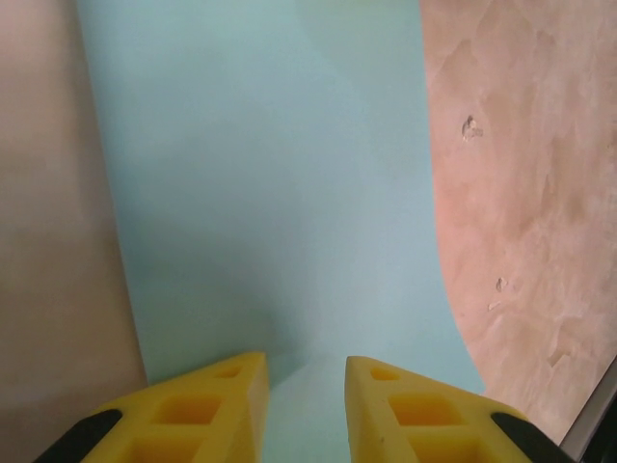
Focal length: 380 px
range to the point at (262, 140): 9 cm
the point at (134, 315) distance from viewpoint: 8 cm
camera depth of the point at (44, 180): 6 cm
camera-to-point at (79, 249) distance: 7 cm
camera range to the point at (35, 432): 7 cm
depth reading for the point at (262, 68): 9 cm
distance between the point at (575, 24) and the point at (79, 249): 23 cm
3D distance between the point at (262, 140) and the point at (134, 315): 5 cm
